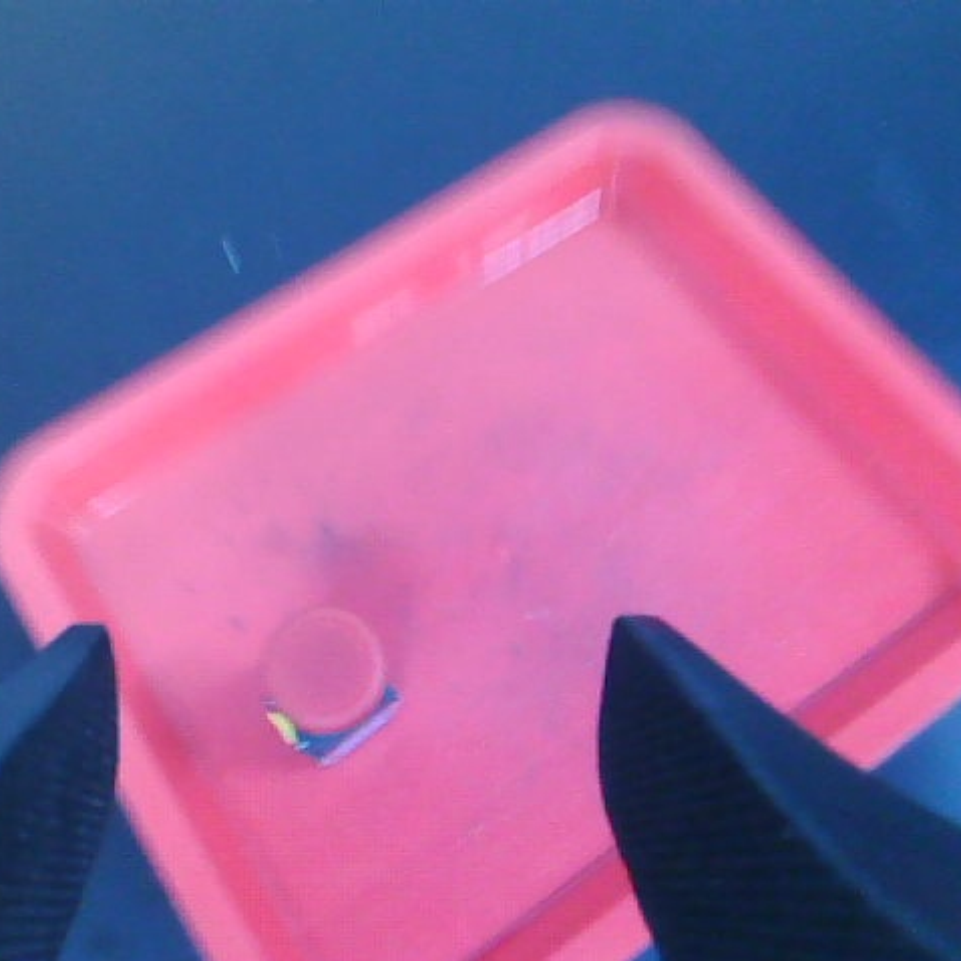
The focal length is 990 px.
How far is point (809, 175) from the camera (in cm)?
46.8
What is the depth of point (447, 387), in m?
0.427
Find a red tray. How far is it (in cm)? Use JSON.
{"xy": [582, 397], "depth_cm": 42.2}
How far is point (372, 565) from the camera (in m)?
0.395
